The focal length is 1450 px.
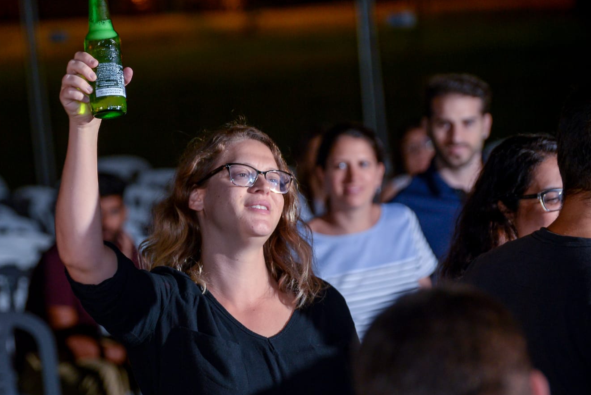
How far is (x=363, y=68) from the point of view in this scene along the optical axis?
1265cm

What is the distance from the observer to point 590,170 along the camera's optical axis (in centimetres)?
290

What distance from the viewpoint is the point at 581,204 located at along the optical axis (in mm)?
2930

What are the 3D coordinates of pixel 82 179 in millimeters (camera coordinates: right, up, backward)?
(-434, 36, -2961)

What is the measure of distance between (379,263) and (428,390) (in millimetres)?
4145

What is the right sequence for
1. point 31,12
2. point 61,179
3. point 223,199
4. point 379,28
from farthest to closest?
point 379,28
point 31,12
point 223,199
point 61,179

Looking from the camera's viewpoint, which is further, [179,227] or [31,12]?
[31,12]

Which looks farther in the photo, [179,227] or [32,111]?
[32,111]

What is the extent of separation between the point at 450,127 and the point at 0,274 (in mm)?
3073

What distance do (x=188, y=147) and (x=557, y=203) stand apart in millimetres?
1050

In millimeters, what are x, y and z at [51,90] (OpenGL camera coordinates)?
(-4245, 1868, -25299)

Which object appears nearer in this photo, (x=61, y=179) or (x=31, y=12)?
(x=61, y=179)

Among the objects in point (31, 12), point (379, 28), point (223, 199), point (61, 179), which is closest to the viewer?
point (61, 179)

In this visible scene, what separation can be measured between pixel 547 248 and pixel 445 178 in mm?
4084

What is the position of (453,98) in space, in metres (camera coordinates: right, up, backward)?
(0.76, 0.48, -7.03)

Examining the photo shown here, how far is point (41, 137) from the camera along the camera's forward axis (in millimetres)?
13939

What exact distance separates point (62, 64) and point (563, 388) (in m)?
23.6

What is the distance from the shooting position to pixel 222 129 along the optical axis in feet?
13.4

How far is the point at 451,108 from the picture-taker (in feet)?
23.0

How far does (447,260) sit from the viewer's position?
442cm

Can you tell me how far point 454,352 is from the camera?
1.71 metres

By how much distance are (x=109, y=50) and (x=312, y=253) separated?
3.75 ft

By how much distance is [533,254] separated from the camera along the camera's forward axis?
292cm
